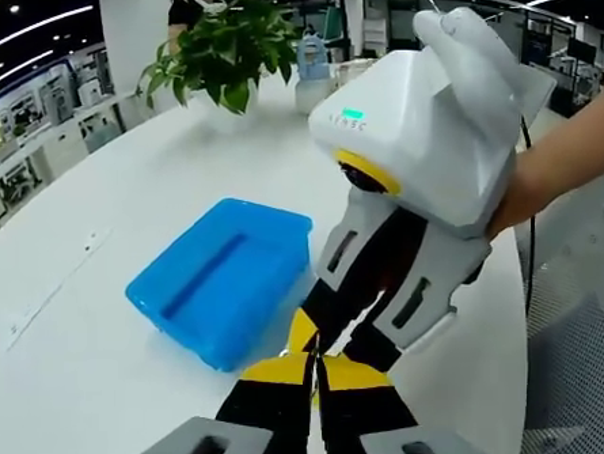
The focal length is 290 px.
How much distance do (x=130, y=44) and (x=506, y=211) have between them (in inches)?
132.28

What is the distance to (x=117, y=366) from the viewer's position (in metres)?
0.23

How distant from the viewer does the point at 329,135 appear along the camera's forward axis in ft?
0.32

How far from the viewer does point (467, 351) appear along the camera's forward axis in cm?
20.4

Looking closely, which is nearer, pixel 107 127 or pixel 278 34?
pixel 278 34

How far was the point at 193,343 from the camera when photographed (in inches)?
7.53

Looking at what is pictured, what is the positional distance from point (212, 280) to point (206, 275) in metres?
0.01

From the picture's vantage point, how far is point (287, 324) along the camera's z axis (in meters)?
0.26

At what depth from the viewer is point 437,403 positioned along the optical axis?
177 mm

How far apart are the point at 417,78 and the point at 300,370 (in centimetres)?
11.1

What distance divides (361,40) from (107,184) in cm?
552.7

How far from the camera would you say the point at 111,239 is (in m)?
0.39

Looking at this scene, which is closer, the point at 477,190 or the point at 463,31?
the point at 463,31

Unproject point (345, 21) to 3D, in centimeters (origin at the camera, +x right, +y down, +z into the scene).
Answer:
(27.4, -136.8, 153.5)

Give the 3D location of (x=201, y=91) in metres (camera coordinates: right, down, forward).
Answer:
(-0.239, -0.312, 0.588)

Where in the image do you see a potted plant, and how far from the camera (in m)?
(224, 55), 0.466 m

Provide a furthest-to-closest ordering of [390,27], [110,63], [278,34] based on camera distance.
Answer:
[390,27] > [110,63] > [278,34]

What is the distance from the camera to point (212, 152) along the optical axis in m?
0.59
